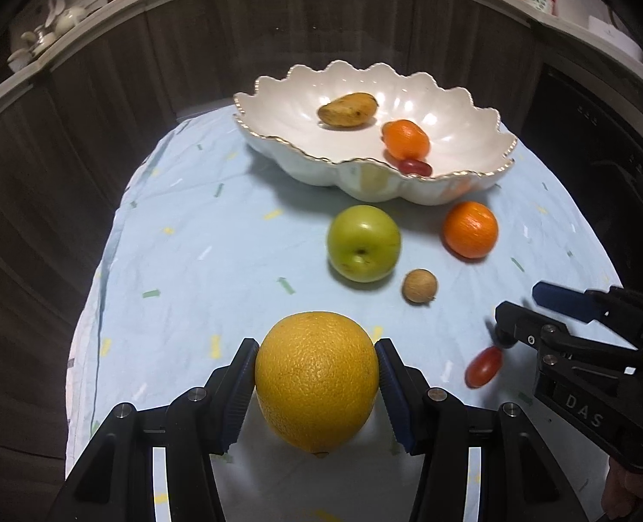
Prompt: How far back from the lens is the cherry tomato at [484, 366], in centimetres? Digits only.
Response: 12.5

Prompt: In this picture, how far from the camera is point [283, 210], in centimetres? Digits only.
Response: 21.1

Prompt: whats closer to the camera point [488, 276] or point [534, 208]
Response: point [488, 276]

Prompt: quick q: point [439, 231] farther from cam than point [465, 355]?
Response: Yes

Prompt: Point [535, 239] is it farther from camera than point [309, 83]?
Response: No

